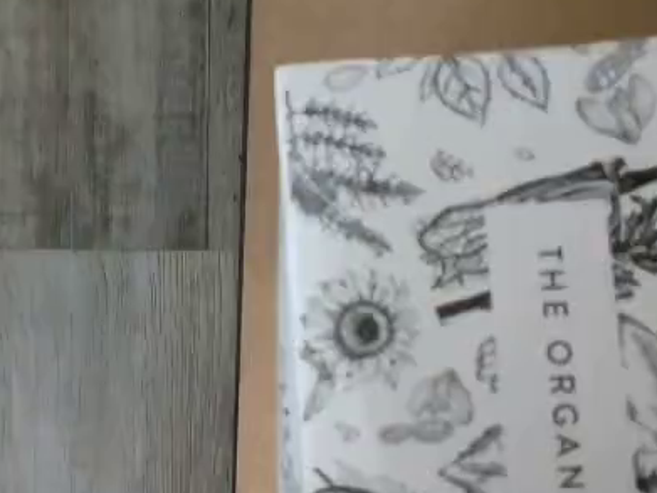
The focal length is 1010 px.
### How far is point (467, 402) from me, looking through this camera?
About 12.1 centimetres from the camera.

### How far is point (160, 354) from me, looking through this camera?
About 37.6 centimetres from the camera.

### How far is point (540, 201) from me, looking through this camera?
About 12.6 centimetres from the camera.

### How far is point (64, 461) from me, looking through this camera?
About 36.6 centimetres from the camera.

### How far is point (237, 241) from me, looking through this camera?
About 38.5 centimetres from the camera.

